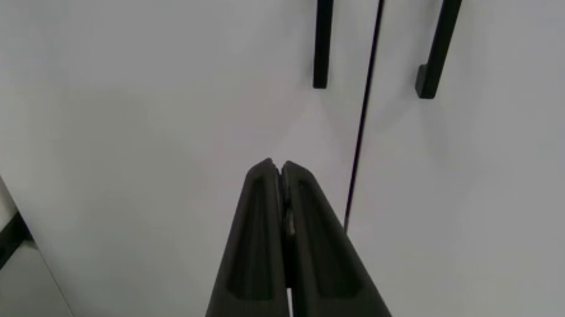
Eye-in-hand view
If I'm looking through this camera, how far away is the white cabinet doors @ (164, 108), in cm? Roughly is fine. 36 centimetres
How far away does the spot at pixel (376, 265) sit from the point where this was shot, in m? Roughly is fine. 0.45 metres
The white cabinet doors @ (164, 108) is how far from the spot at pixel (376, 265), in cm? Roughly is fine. 27 centimetres
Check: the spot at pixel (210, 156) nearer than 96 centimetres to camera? yes
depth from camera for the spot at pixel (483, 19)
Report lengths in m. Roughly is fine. 0.30 metres
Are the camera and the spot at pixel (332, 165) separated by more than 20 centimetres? yes
